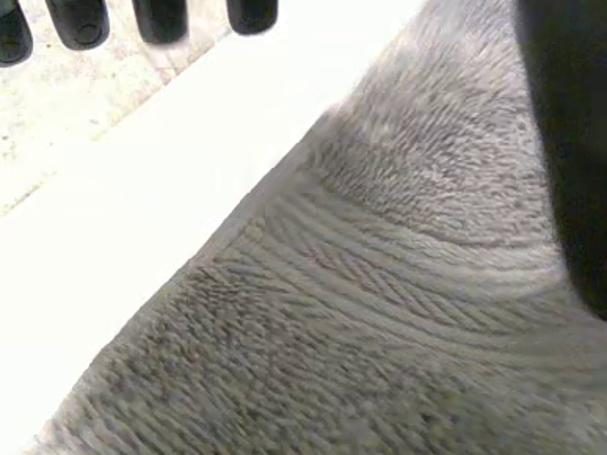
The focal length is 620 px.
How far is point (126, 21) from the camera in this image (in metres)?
0.541

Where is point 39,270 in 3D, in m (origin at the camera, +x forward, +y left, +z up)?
(0.368, 0.162, -0.027)

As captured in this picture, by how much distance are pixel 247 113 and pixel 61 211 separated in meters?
0.156

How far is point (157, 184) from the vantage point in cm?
38.1

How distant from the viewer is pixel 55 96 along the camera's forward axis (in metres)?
0.513

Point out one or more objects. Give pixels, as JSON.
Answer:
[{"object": "towel", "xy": [391, 438]}]

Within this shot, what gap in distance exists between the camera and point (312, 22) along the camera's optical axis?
477mm

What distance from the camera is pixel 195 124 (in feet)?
1.413

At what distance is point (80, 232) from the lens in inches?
15.09

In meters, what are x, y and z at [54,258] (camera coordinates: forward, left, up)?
(0.372, 0.155, -0.019)

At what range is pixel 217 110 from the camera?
16.96 inches

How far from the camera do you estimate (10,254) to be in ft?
1.366
